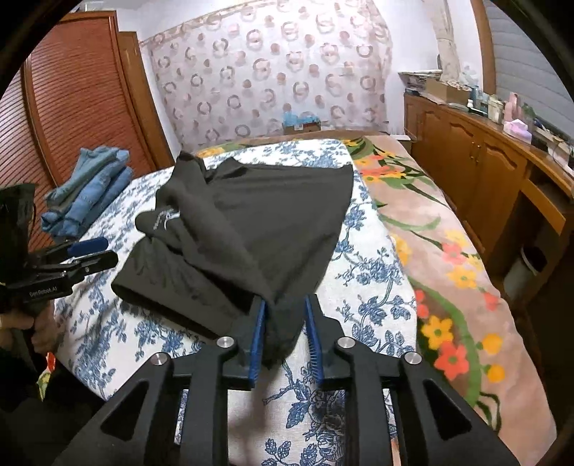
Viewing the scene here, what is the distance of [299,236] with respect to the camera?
8.43 inches

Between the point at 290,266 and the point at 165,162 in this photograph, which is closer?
the point at 290,266

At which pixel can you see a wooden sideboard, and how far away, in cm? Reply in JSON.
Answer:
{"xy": [466, 161], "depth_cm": 93.9}

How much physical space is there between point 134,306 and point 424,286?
1.782 ft

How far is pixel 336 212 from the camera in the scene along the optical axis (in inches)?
9.41

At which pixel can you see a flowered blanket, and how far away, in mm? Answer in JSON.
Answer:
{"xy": [448, 251], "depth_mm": 498}

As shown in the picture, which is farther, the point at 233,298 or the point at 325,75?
the point at 325,75

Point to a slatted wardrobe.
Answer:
[72, 108]

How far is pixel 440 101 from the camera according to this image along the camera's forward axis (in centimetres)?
104.5

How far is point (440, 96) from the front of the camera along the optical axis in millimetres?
1046

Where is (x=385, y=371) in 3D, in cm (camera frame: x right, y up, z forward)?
(3.6, -4.6, 6.5)

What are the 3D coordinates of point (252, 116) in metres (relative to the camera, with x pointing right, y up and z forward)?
(-0.310, 1.240, 1.893)

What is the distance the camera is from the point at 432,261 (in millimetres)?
485

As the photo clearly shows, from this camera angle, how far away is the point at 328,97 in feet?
5.56

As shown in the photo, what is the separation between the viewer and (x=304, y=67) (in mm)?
1522

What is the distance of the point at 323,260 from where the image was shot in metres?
0.19

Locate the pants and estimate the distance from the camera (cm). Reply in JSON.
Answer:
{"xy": [251, 215], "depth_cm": 25.0}

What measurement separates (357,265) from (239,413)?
0.487ft

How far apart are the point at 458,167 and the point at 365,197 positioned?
136.3cm

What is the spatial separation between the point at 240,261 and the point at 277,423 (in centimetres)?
12.6

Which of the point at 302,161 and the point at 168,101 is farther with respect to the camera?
the point at 168,101
